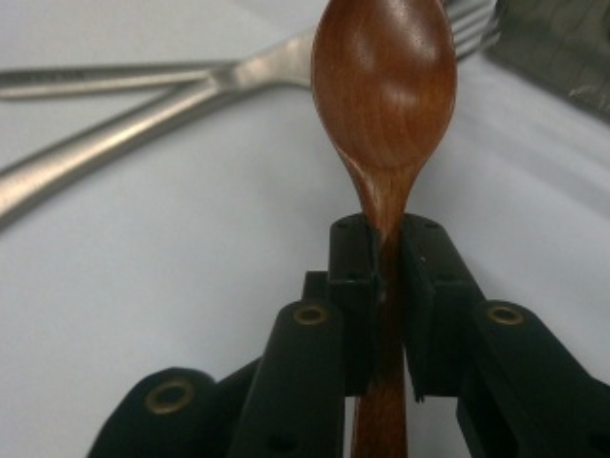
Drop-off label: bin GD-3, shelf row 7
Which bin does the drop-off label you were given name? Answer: The label names bin GD-3.
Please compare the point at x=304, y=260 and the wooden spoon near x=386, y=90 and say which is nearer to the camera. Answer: the wooden spoon near x=386, y=90
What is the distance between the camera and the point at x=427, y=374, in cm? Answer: 7.5 centimetres
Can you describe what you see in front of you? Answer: A black gripper is holding a brown wooden spoon above a white surface, with a metal fork and another metal handle lying behind it.
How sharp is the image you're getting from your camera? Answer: A bit soft and grainy
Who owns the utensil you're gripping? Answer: Can't tell from the photo
